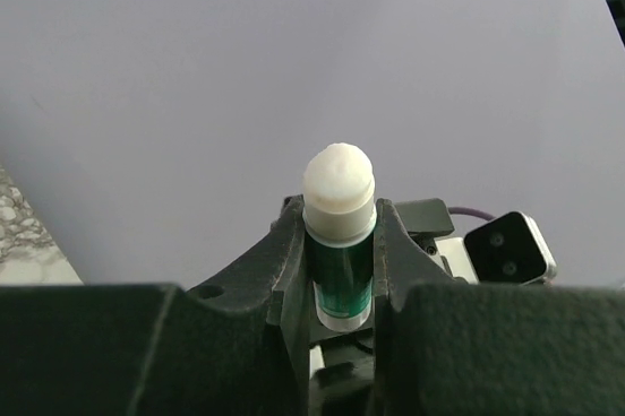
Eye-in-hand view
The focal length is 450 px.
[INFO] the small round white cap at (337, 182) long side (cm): 2.5
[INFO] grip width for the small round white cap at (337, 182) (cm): 1.7
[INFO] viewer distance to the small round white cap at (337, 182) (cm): 10.7
